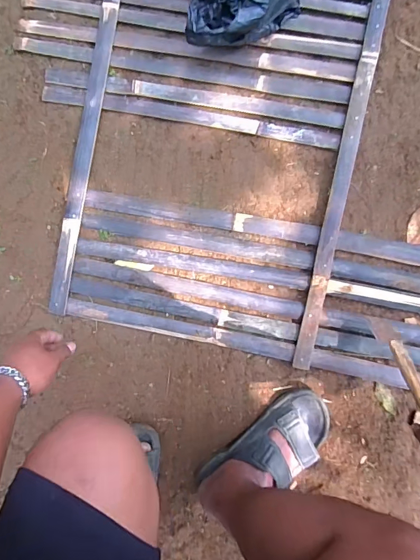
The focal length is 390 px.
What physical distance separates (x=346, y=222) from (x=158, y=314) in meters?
0.396

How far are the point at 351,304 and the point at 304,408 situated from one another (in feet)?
0.704

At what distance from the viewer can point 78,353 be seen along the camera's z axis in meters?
0.760

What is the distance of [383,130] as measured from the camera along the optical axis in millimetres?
739

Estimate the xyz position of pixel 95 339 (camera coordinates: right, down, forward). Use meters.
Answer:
(-0.226, 0.117, 0.752)

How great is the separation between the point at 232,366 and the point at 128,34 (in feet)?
2.136

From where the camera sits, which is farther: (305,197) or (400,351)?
(305,197)

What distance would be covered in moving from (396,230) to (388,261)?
5.9 cm

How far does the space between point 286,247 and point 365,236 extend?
0.461ft

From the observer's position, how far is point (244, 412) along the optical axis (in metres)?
0.766

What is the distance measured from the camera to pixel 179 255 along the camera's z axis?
28.68 inches

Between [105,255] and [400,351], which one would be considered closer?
[400,351]

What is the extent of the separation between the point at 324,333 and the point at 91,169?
533 mm

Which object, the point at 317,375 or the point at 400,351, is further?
the point at 317,375

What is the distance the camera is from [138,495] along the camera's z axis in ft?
1.243

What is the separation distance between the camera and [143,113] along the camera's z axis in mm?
720

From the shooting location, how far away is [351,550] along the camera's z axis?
0.400 m

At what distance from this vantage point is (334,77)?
713mm

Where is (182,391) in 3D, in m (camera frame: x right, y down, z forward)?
(-0.055, 0.214, 0.758)

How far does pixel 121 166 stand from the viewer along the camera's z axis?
0.732 m

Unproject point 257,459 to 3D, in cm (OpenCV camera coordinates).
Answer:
(8.0, 31.3, 70.1)
